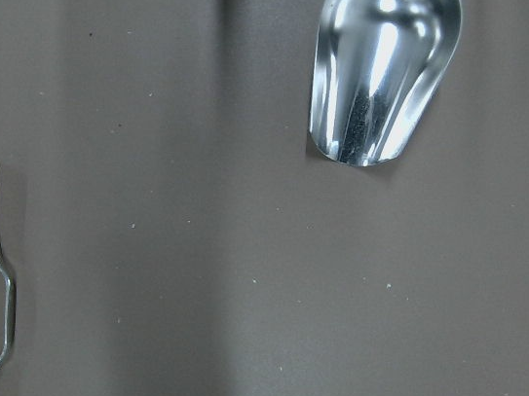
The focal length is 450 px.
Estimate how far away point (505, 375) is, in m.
0.34
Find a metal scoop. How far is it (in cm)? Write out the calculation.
Position in the image: (385, 61)
Endpoints: (315, 56), (445, 71)
Size in the image = √((445 - 315)² + (71 - 56)²) = 131 px
Actual size ≈ 9.3 cm
Distance from the camera = focal length × actual size / size in the image = 450 × 9.3 / 131 = 31.9 cm
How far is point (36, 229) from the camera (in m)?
0.35
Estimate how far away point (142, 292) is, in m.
0.35
